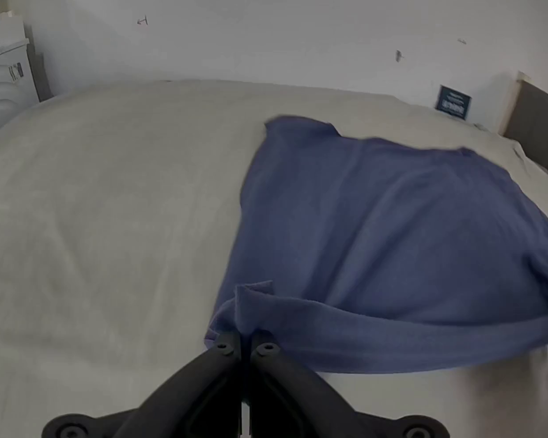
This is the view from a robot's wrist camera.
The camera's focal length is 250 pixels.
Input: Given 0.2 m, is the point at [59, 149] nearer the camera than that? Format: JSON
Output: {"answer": false}
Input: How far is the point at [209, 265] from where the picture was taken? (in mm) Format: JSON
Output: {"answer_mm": 223}
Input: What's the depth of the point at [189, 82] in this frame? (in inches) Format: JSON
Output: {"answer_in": 29.4}
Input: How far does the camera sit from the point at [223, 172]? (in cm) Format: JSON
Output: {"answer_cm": 32.8}
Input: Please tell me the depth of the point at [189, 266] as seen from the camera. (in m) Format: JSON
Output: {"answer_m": 0.219}
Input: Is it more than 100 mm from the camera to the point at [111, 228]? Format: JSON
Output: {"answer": true}
